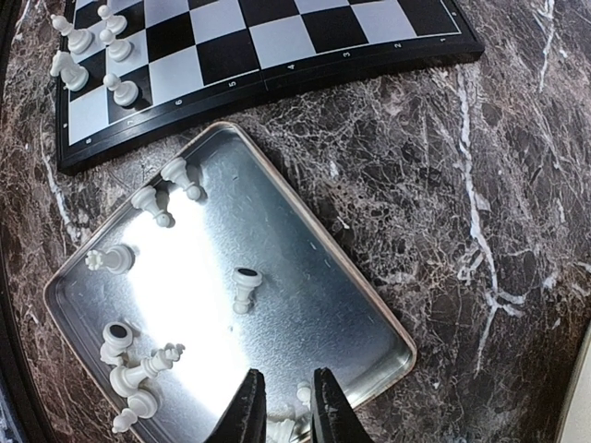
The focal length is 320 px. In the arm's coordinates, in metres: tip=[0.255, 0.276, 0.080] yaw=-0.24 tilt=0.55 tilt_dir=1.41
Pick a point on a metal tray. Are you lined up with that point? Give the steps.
Metal tray: at (317, 316)
Where the gripper would land: (294, 332)
Gap right in the picture ~ 0.012 m
Gap up in the picture ~ 0.009 m
Picture right, in the arm's axes = (cos(yaw), sin(yaw)) = (cos(-0.24), sin(-0.24)) = (0.971, -0.238)
Picture up, in the arm's axes = (-sin(yaw), cos(yaw)) = (0.238, 0.971)
Move = gap right * picture right + gap up * picture up = 0.012 * (0.971, -0.238) + 0.009 * (0.238, 0.971) = (0.014, 0.006) m
Goal = tip + move = (0.255, 0.276) + (0.014, 0.006) = (0.269, 0.282) m
Distance to move = sqrt(0.014**2 + 0.006**2) = 0.015 m
Lined up (within 0.02 m)? 0.015 < 0.02, so yes
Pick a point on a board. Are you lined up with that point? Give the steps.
Board: at (208, 59)
Where the gripper would land: (294, 332)
Gap right in the picture ~ -0.047 m
Gap up in the picture ~ 0.151 m
Picture right, in the arm's axes = (cos(yaw), sin(yaw)) = (cos(-0.24), sin(-0.24)) = (0.971, -0.238)
Picture up, in the arm's axes = (-sin(yaw), cos(yaw)) = (0.238, 0.971)
Move = gap right * picture right + gap up * picture up = -0.047 * (0.971, -0.238) + 0.151 * (0.238, 0.971) = (-0.010, 0.158) m
Goal = tip + move = (0.255, 0.276) + (-0.010, 0.158) = (0.245, 0.434) m
Distance to move = sqrt((-0.010)**2 + 0.158**2) = 0.158 m
Lined up (within 0.02 m)? 0.158 >= 0.02, so no
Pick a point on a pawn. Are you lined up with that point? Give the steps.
Pawn: at (126, 91)
Where the gripper would land: (294, 332)
Gap right in the picture ~ -0.094 m
Gap up in the picture ~ 0.133 m
Picture right, in the arm's axes = (cos(yaw), sin(yaw)) = (cos(-0.24), sin(-0.24)) = (0.971, -0.238)
Picture up, in the arm's axes = (-sin(yaw), cos(yaw)) = (0.238, 0.971)
Move = gap right * picture right + gap up * picture up = -0.094 * (0.971, -0.238) + 0.133 * (0.238, 0.971) = (-0.060, 0.152) m
Goal = tip + move = (0.255, 0.276) + (-0.060, 0.152) = (0.195, 0.428) m
Distance to move = sqrt((-0.060)**2 + 0.152**2) = 0.163 m
Lined up (within 0.02 m)? 0.163 >= 0.02, so no
